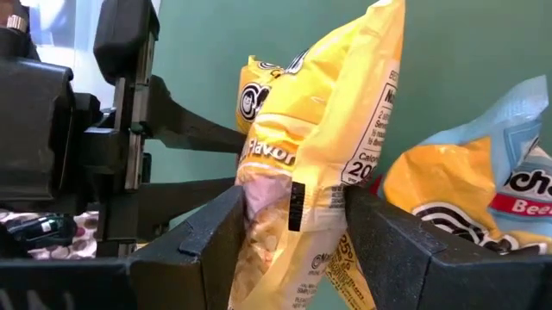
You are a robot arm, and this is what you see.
From the viewpoint of this photo, the point at 337,108 is 3.5 inches away.
From the viewpoint of this photo, the point at 518,72 is 4.0 inches away.
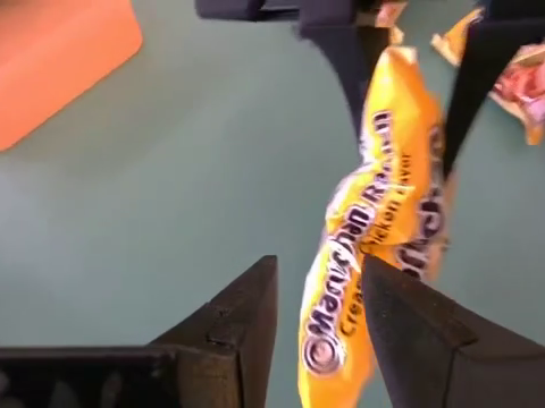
From the viewpoint of this photo, the point at 169,58 is 13.0 inches away.
From the viewpoint of this photo, the point at 420,172 is 4.7 inches away.
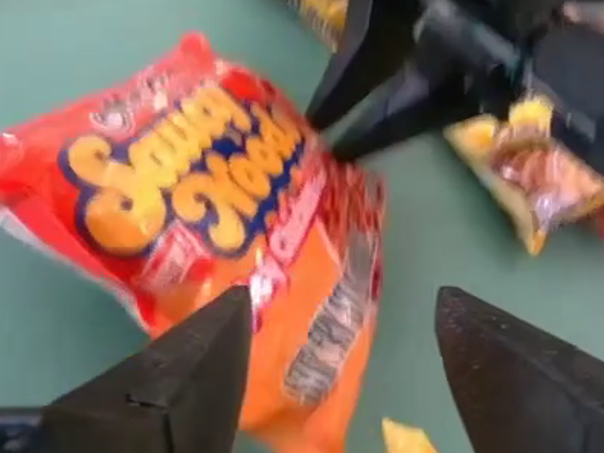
From the viewpoint of this photo, the point at 519,165 is 10.4 inches away.
From the viewpoint of this photo, the point at 421,44 is 7.6 inches away.
